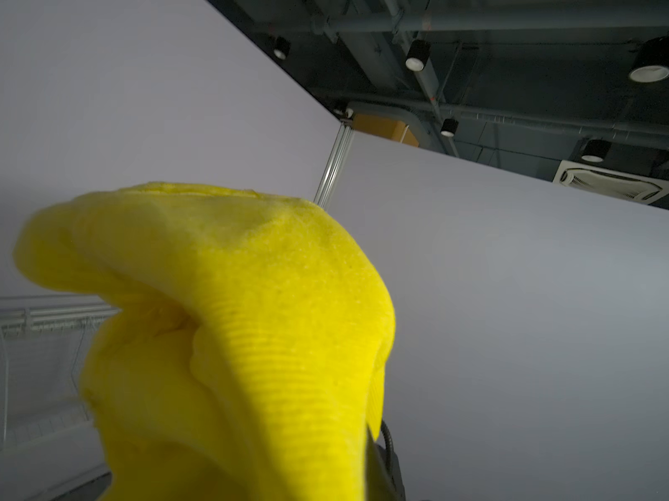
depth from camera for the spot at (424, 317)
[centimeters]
76.2
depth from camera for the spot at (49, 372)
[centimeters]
46.8
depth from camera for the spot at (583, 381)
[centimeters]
61.7
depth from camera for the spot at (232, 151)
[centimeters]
62.6
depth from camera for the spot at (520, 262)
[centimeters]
68.1
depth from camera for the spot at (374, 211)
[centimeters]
85.3
